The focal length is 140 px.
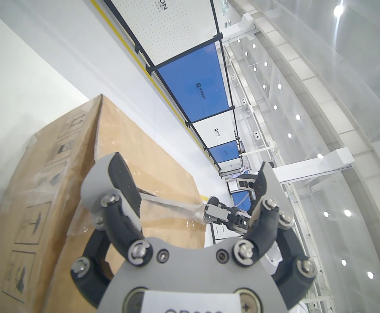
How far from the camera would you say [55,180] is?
0.12 meters

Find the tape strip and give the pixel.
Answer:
(168, 204)

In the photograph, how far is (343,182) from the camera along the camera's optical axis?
433.3 centimetres

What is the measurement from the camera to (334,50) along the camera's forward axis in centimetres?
355.5

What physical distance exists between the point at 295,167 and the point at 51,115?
588.0 centimetres

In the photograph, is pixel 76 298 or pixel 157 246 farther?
pixel 76 298

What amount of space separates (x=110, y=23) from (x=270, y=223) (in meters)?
2.26

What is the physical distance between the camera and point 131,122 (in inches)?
8.70

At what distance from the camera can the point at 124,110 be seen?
1.37 metres

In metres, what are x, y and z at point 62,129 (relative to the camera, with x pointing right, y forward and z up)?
(-0.166, 0.172, 0.035)

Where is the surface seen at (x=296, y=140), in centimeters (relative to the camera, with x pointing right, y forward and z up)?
(433.8, 579.7, 67.1)

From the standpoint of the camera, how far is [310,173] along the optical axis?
177.16 inches

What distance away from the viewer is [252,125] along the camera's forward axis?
6.45 m

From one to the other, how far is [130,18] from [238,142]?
3558 mm

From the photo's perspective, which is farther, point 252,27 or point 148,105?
point 252,27

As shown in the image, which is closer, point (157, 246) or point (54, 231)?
point (157, 246)

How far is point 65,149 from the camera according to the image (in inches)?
5.61

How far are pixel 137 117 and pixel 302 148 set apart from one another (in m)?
6.40
